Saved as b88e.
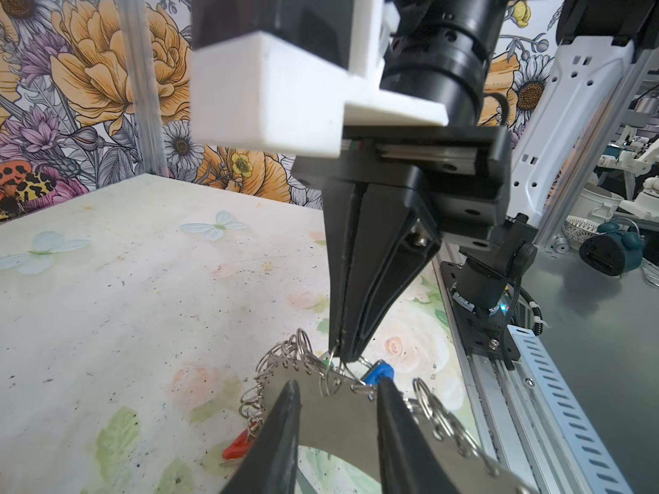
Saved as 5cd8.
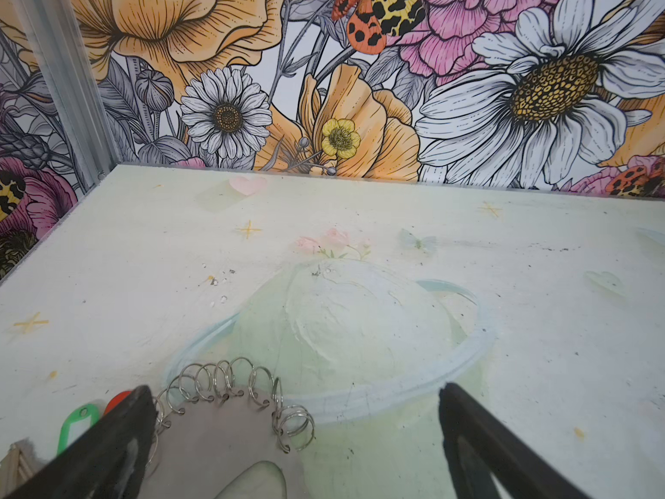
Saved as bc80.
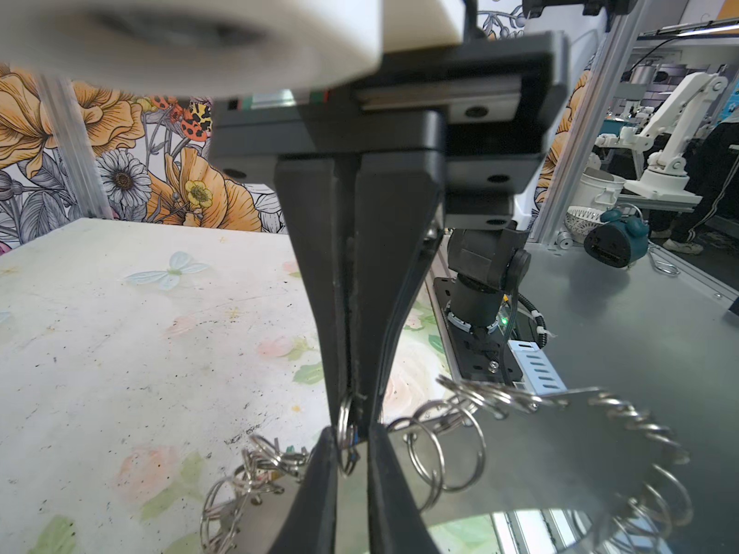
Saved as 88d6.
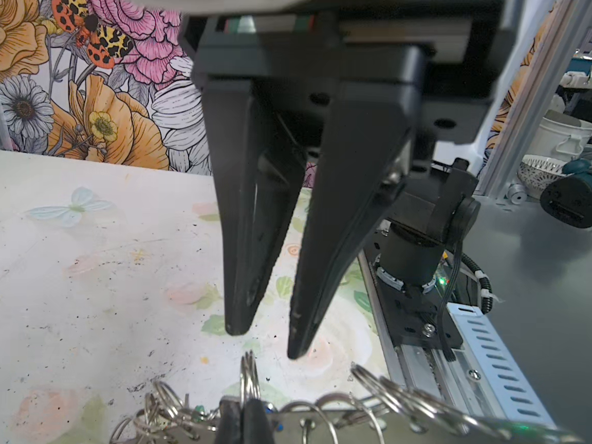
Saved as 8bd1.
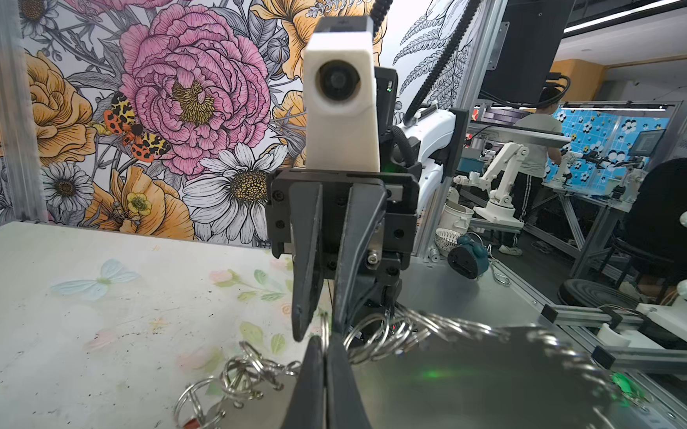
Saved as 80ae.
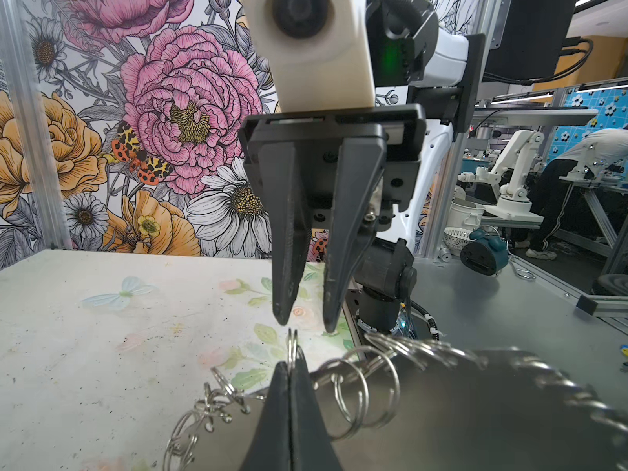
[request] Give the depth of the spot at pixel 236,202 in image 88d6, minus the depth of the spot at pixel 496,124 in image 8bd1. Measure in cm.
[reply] -75.2 cm
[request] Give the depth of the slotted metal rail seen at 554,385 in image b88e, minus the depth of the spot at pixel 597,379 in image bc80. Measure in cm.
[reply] -6.2 cm
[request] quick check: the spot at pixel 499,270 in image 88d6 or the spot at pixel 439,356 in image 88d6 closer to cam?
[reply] the spot at pixel 439,356 in image 88d6
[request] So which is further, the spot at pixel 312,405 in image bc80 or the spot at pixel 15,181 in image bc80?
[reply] the spot at pixel 15,181 in image bc80
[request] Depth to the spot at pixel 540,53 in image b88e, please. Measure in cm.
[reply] 51.5 cm
